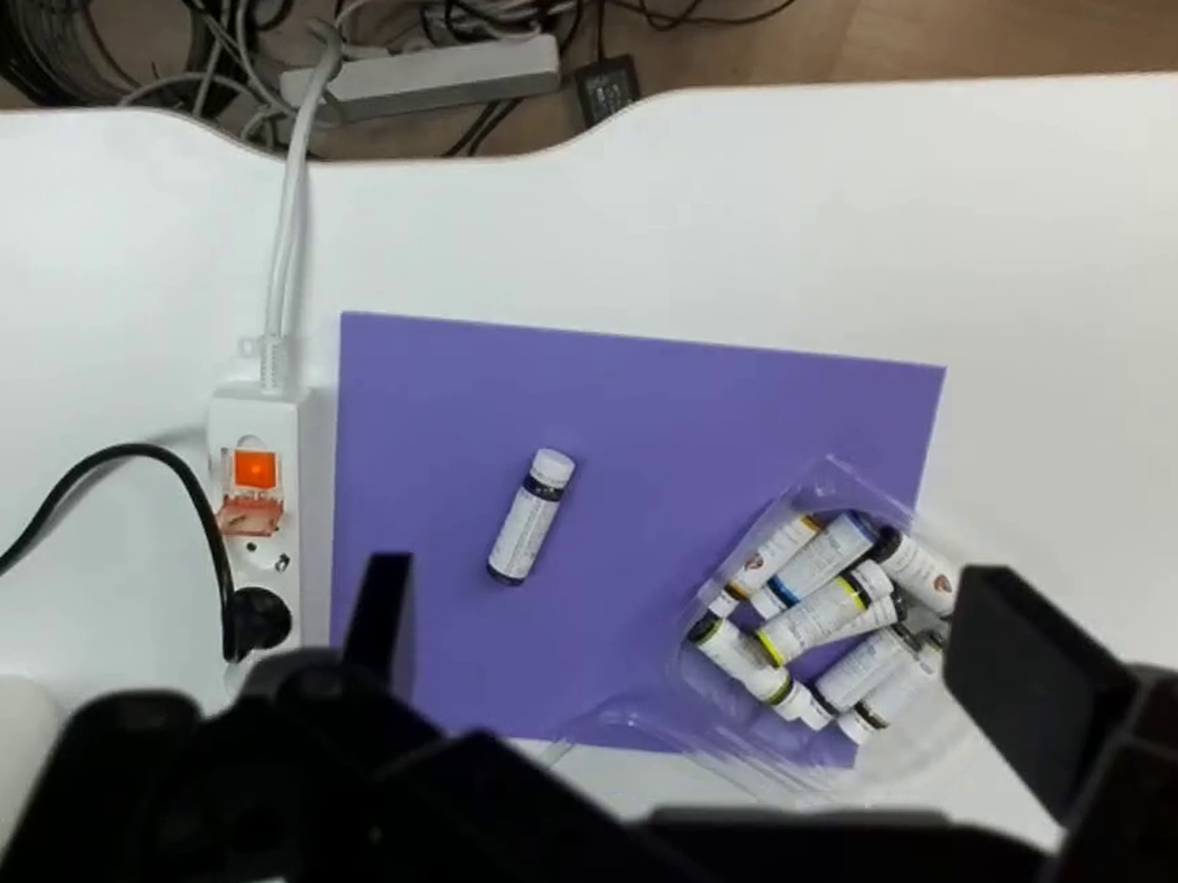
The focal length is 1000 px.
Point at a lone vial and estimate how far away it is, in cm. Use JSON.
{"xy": [529, 519], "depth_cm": 54.4}
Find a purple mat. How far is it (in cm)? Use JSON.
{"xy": [630, 395], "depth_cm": 54.2}
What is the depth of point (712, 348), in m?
0.532
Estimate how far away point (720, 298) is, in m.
0.524
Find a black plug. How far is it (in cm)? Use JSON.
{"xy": [259, 619], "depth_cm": 53.8}
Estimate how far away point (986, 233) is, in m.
0.509
